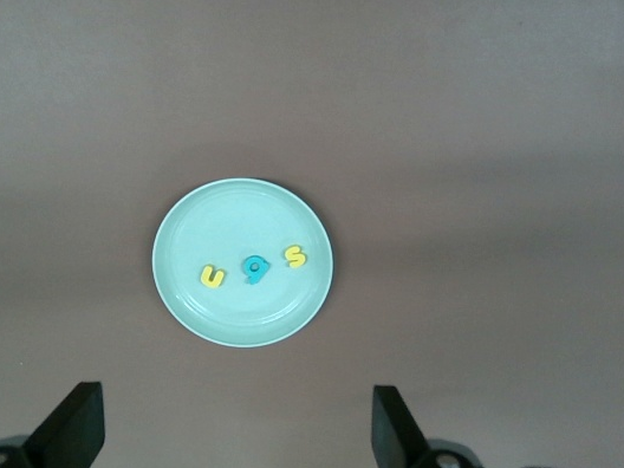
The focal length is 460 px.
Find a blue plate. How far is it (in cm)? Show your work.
Pixel: (241, 259)
Edge pixels: (153, 262), (332, 262)
Size in the image = 332 - 153 = 179 px
True size ≈ 20.0 cm
Depth = focal length * true size / size in the image = 460 * 20.0 / 179 = 51.4 cm
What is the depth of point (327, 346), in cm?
55.8
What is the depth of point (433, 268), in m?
0.528
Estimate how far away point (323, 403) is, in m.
0.581
